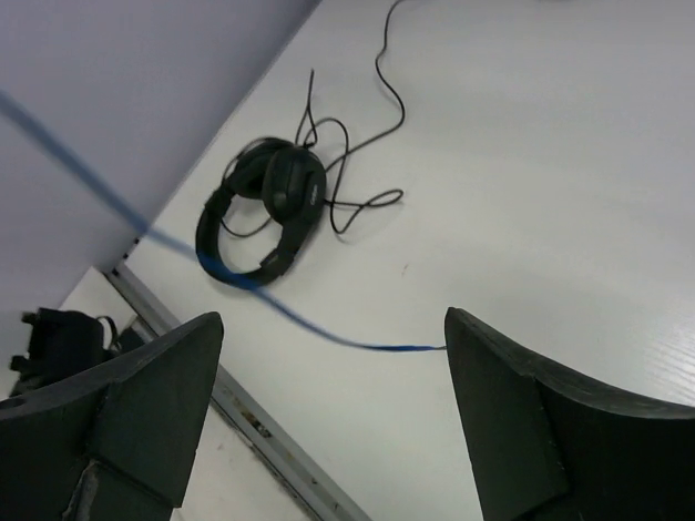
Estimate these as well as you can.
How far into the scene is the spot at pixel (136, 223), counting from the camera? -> about 72.5 centimetres
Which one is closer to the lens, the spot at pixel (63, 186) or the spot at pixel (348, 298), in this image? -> the spot at pixel (348, 298)
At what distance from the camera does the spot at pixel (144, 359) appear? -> about 9.9 centimetres
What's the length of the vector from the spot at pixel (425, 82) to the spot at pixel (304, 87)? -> about 20.1 centimetres
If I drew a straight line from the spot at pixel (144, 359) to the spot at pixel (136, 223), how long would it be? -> about 70.0 centimetres
